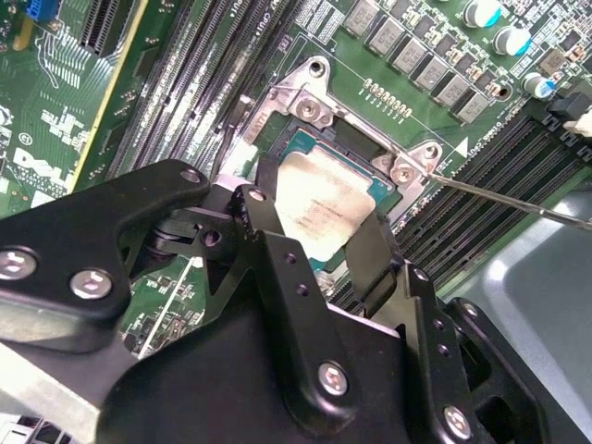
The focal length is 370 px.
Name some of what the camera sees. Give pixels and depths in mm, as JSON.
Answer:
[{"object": "cpu", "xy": [323, 199], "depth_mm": 152}]

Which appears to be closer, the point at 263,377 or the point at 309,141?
the point at 263,377

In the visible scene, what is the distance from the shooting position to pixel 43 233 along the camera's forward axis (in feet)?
0.21

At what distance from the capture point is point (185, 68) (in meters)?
0.13

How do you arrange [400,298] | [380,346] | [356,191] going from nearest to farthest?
[380,346], [400,298], [356,191]

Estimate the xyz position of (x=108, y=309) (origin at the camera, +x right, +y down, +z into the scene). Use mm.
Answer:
(-31, 15, 60)

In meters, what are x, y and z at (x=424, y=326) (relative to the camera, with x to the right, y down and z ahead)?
(0.032, 0.026, 0.091)

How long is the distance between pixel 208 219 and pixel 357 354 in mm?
54

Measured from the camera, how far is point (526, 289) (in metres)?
0.16

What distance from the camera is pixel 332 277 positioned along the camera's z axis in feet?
0.60

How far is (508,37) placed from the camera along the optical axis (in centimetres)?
12.0

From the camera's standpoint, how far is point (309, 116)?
5.38 inches

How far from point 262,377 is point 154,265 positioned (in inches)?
2.18

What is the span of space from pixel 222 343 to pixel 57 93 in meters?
0.13

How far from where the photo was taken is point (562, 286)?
5.80 inches

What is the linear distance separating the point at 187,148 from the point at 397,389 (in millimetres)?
116

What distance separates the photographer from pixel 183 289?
19.2 cm

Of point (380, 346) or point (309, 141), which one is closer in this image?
point (380, 346)
